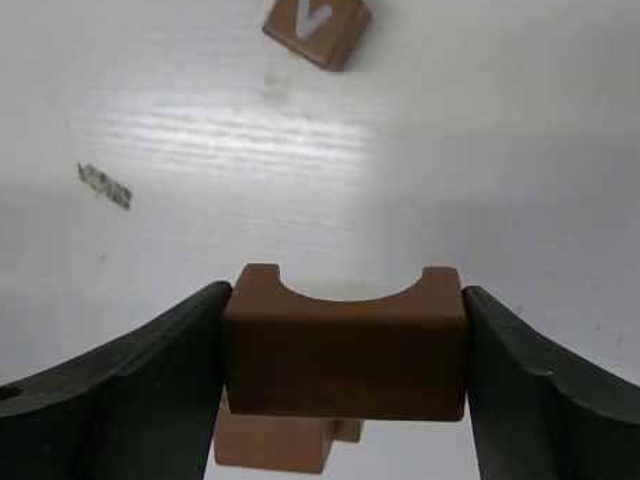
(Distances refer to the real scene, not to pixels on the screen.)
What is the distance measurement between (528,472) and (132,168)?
234 millimetres

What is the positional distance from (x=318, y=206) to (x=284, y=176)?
0.067 ft

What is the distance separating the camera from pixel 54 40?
26.4 centimetres

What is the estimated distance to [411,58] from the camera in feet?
0.762

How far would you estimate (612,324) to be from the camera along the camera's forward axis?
9.37 inches

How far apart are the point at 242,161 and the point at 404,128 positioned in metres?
0.076

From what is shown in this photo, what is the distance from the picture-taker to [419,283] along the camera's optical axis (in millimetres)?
138

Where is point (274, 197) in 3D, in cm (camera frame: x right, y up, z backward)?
(-2.0, 2.0, -25.9)

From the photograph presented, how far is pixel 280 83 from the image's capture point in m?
0.247

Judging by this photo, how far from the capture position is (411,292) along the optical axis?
134 millimetres

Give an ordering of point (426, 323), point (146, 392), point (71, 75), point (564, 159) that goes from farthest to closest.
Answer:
point (71, 75) > point (564, 159) > point (426, 323) > point (146, 392)

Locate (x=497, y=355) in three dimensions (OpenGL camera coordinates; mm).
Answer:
(33, -22, -102)

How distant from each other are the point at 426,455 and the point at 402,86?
17.7cm

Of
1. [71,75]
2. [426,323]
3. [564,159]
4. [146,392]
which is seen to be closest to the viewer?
[146,392]

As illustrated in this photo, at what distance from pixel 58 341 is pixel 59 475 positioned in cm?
25.6

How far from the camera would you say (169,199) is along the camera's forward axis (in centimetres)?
27.0

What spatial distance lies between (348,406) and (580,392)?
0.225 feet

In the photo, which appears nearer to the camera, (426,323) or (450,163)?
(426,323)

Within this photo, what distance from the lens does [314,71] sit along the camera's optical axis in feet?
0.794

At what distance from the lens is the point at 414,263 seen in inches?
9.90

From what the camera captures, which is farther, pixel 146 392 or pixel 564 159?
pixel 564 159

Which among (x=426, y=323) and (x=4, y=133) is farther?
(x=4, y=133)

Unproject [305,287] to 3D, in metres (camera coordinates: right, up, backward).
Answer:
(-0.006, -0.023, -0.265)
